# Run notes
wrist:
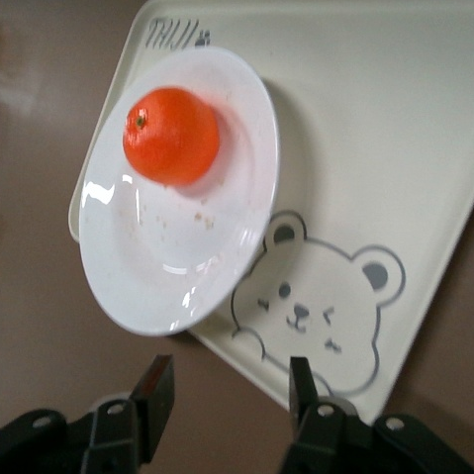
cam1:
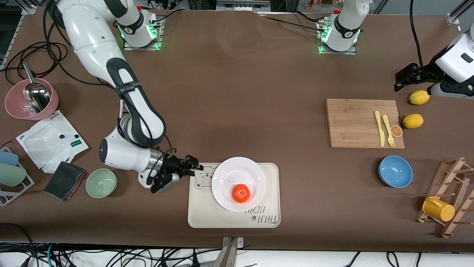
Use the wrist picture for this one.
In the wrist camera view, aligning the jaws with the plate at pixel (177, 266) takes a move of 52 mm to the left and 21 mm up.
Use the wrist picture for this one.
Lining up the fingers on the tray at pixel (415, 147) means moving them 103 mm to the right and 105 mm up.
